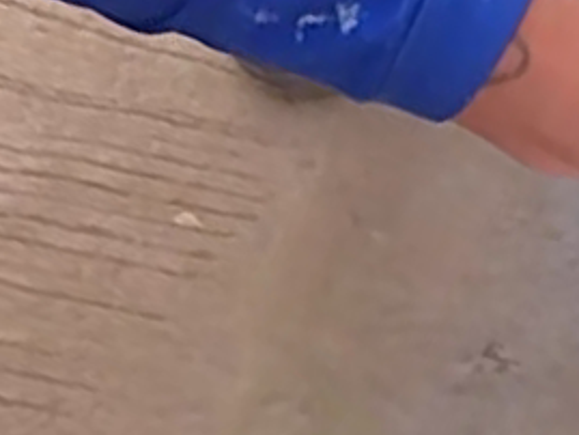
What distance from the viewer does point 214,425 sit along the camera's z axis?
646mm

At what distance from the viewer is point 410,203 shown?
2.228ft

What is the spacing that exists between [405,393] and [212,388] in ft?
0.315

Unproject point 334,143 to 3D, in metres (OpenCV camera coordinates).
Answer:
(0.024, -0.039, 0.687)

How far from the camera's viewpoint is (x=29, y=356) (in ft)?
2.175

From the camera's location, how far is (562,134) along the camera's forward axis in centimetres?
36.0

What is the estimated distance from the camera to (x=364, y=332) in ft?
2.158

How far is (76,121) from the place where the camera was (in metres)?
0.699

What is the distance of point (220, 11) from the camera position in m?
0.357

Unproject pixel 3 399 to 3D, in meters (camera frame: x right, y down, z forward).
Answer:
(-0.138, 0.088, 0.657)

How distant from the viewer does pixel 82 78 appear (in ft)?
2.317

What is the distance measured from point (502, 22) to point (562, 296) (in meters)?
0.353

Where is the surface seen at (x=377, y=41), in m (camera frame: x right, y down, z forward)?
(0.024, -0.048, 0.353)

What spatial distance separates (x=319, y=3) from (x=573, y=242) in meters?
0.370

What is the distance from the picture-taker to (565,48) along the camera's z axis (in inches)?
13.80

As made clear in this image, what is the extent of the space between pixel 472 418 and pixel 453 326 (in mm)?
48

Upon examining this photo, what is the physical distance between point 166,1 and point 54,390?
342 mm
